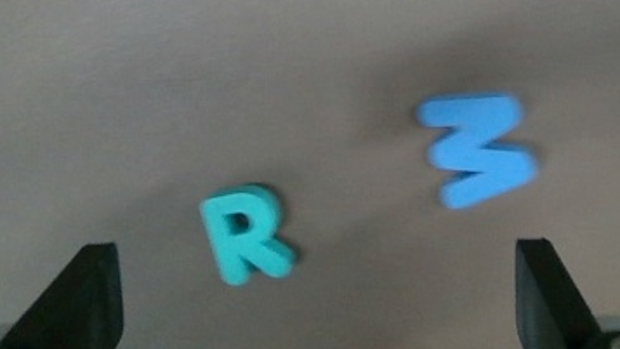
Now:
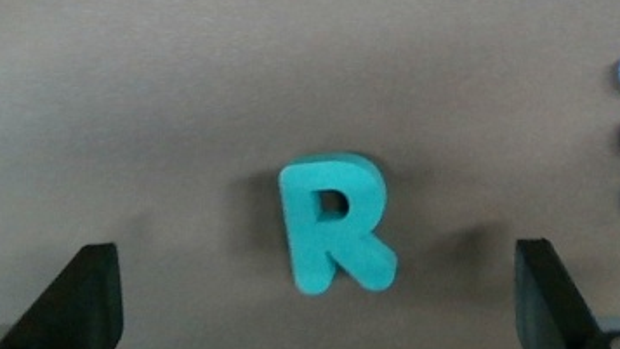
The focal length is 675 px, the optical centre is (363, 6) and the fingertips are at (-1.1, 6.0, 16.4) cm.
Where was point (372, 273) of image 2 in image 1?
[275, 266]
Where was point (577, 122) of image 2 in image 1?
[396, 148]
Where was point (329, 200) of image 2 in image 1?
[236, 220]
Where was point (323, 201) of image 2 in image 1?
[232, 221]
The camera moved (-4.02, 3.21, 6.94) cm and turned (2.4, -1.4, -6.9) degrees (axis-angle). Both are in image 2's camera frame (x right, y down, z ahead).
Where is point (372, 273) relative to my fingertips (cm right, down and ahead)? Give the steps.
Match in image 1: (275, 266)
Lens distortion: small
With the camera's turn undone = (275, 266) rotated by (-2.4, 1.4, 6.9) degrees = (258, 286)
Disparity in x = 258 − 372 = -114 px
Pixels from centre = 258 − 363 = -105 px
Depth = (focal length × move right − pixels from centre × move ahead) ÷ disparity = (675 × (-4.02) − (-105) × 6.94) ÷ (-114) = (-2713.5 − (-728.7)) ÷ (-114) = -1984.8 ÷ (-114) = 17.4 cm
Right of the camera = (x − centre x) × depth ÷ focal length = (372 − 363) × 17.4 ÷ 675 = 0.2 cm
Down from the camera = (y − centre y) × depth ÷ focal length = (273 − 6) × 17.4 ÷ 675 = 6.9 cm
Offset = (right, down, depth) − fingertips = (0.2, 6.9, 17.4) − (-1.1, 6.0, 16.4) = (1.3, 0.9, 1.0) cm
Between the fingers? maybe
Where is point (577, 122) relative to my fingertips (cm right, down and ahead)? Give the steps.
Match in image 1: (396, 148)
Lens distortion: small
With the camera's turn undone = (396, 148) rotated by (-2.4, 1.4, 6.9) degrees = (394, 182)
Disparity in x = 394 − 577 = -183 px
Pixels from centre = 394 − 363 = 31 px
Depth = (focal length × move right − pixels from centre × move ahead) ÷ disparity = (675 × (-4.02) − 31 × 6.94) ÷ (-183) = (-2713.5 − 215.14) ÷ (-183) = -2928.64 ÷ (-183) = 16.0 cm
Right of the camera = (x − centre x) × depth ÷ focal length = (577 − 363) × 16.0 ÷ 675 = 5.1 cm
Down from the camera = (y − centre y) × depth ÷ focal length = (122 − 6) × 16.0 ÷ 675 = 2.7 cm
Offset = (right, down, depth) − fingertips = (5.1, 2.7, 16.0) − (-1.1, 6.0, 16.4) = (6.2, -3.3, -0.4) cm
Between the fingers? no
